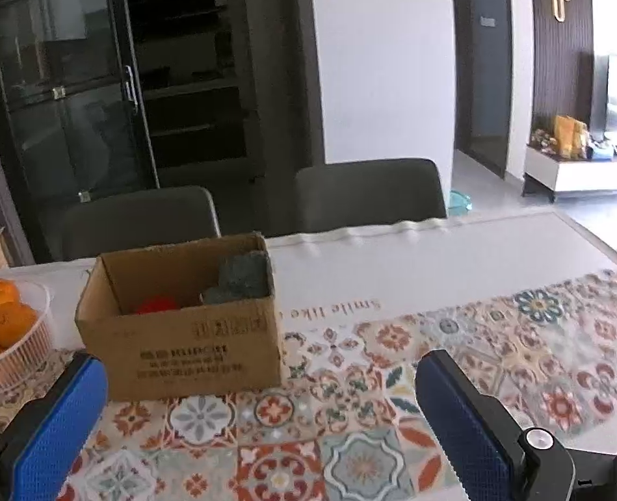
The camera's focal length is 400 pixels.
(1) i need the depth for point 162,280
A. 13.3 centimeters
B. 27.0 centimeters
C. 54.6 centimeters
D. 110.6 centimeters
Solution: C
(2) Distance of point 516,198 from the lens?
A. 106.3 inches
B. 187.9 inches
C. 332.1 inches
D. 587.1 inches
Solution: A
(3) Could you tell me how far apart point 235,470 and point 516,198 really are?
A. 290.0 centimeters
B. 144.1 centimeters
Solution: A
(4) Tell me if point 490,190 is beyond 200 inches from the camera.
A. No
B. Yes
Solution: A
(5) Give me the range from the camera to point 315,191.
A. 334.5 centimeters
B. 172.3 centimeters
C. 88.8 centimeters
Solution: C
